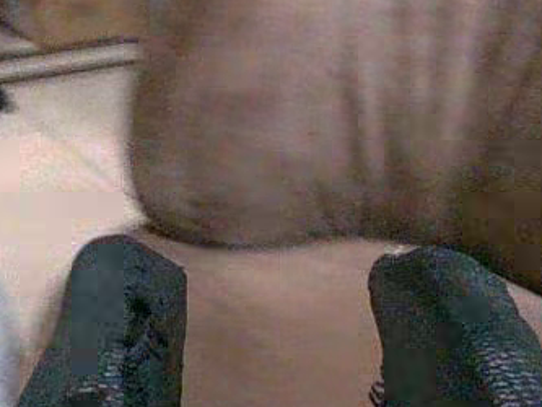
From where the picture was taken, the spot at pixel 529,212 is about 63.7 cm away.
From where the picture was taken, the spot at pixel 249,119 is about 57.2 cm away.
From where the picture was taken, the spot at pixel 271,100 is about 57.5 cm away.
